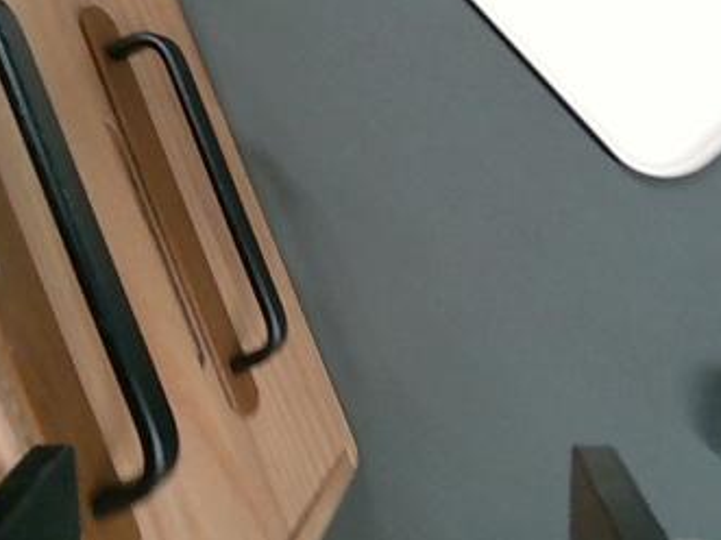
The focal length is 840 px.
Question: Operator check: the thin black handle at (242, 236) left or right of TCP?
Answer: Left.

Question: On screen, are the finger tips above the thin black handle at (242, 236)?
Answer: No.

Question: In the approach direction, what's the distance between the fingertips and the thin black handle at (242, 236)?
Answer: 9.5 inches.

